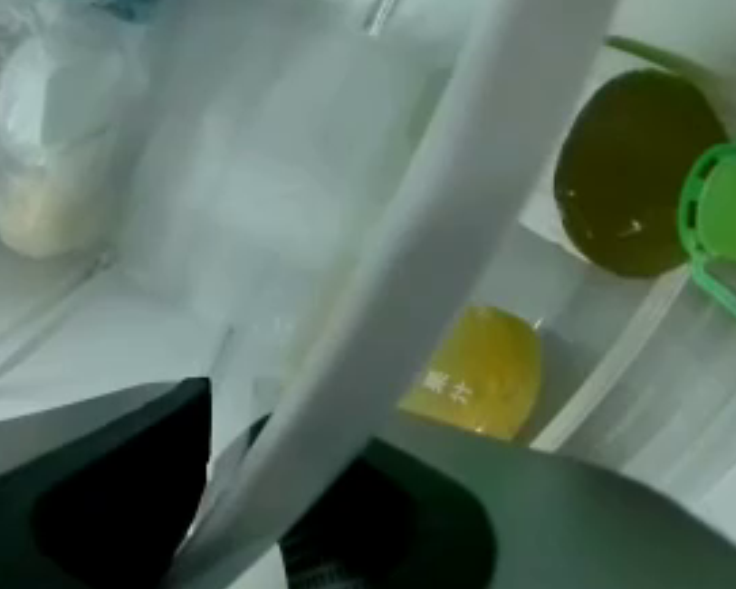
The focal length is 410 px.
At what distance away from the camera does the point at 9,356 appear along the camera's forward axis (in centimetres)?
29.6

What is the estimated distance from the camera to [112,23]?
239 mm

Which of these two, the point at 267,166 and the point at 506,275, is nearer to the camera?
the point at 267,166

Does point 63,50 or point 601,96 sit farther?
point 63,50

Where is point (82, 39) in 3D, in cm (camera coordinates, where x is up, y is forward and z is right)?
(17.8, 20.6, -20.0)

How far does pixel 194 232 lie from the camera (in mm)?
459

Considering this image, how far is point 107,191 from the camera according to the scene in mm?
377

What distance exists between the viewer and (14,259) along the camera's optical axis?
1.229 feet

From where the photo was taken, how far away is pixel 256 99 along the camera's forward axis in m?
0.389

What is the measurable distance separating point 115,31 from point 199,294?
1.100 feet

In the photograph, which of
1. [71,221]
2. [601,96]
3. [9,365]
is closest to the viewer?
[601,96]

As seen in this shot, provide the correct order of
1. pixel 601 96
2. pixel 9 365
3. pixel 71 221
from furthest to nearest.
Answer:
pixel 71 221 → pixel 9 365 → pixel 601 96

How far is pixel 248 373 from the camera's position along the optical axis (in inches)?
18.51

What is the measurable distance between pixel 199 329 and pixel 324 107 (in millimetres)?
303

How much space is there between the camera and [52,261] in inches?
16.12

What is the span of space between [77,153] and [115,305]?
0.211 metres

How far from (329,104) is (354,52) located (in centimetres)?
6.0

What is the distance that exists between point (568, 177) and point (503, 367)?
0.133 metres

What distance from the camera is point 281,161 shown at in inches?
16.70

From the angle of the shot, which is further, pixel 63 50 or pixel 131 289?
pixel 131 289

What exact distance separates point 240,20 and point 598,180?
0.374 m

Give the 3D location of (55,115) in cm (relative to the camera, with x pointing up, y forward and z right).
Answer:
(12.1, 21.8, -22.3)

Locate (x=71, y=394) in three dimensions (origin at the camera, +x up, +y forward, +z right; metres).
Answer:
(-0.108, 0.318, -0.255)
